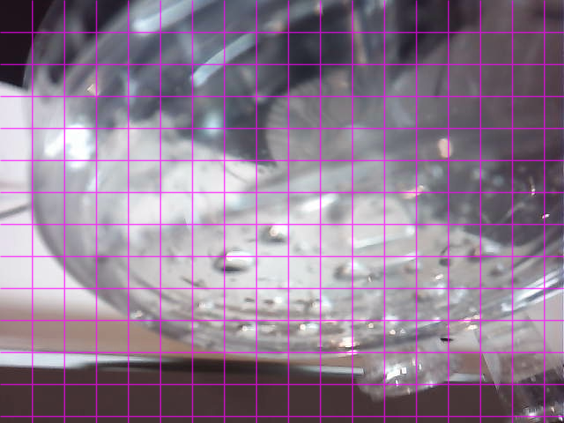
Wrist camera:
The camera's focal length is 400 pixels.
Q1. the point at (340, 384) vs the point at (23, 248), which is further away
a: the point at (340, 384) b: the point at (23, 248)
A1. a

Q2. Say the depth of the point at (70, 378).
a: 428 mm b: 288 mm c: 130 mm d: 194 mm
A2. a

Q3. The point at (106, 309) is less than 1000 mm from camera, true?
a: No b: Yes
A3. b

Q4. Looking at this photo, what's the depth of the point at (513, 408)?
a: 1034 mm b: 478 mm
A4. b

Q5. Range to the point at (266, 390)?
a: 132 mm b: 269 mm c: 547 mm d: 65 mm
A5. c

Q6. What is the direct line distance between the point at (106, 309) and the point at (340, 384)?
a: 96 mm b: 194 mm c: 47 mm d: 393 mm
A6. d

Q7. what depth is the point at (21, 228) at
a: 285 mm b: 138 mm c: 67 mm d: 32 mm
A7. a

